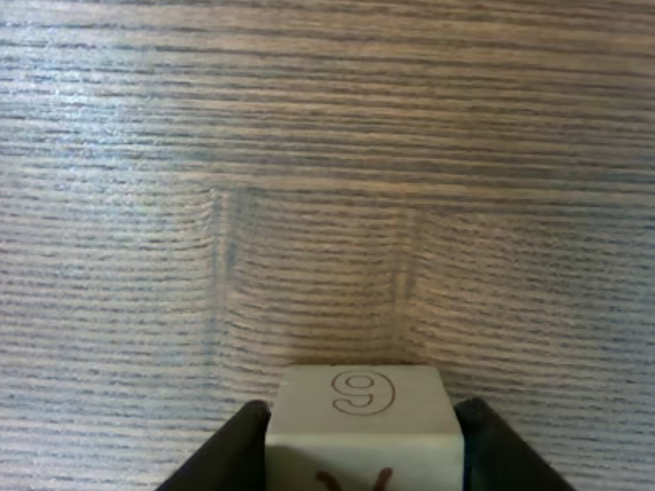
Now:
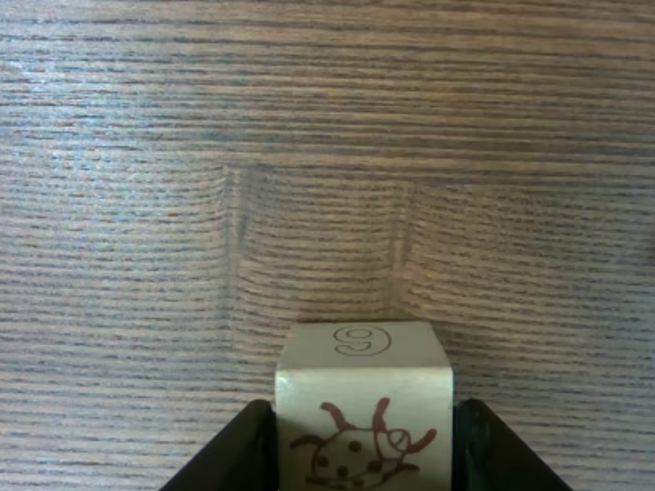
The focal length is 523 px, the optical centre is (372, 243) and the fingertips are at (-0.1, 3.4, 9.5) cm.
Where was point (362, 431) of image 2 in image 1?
out of view
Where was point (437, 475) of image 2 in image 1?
out of view
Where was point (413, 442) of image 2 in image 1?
out of view
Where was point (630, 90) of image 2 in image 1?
out of view
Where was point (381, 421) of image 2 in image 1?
out of view
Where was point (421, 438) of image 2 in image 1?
out of view
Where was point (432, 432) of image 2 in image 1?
out of view
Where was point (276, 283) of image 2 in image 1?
[267, 317]
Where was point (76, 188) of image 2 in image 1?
[48, 210]
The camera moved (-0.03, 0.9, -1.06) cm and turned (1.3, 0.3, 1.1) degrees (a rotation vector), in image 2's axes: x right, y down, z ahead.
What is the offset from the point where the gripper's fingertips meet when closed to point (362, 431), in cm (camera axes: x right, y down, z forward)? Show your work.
In image 1: out of view, so can't triangulate
Depth by eye ≈ 8.6 cm
Right of the camera = (x − centre x) × depth / focal length = (362 − 372) × 8.6 / 523 = -0.2 cm
Down from the camera = (y − centre y) × depth / focal length = (431 − 243) × 8.6 / 523 = 3.1 cm
Offset = (right, down, depth) − fingertips = (-0.2, 3.1, 8.6) − (-0.1, 3.4, 9.5) = (-0.1, -0.3, -0.9) cm
Between the fingers? yes
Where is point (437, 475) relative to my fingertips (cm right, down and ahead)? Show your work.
In image 1: out of view, so can't triangulate
Depth by eye ≈ 8.8 cm
Right of the camera = (x − centre x) × depth / focal length = (437 − 372) × 8.8 / 523 = 1.1 cm
Down from the camera = (y − centre y) × depth / focal length = (475 − 243) × 8.8 / 523 = 3.9 cm
Offset = (right, down, depth) − fingertips = (1.1, 3.9, 8.8) − (-0.1, 3.4, 9.5) = (1.2, 0.5, -0.7) cm
Between the fingers? yes
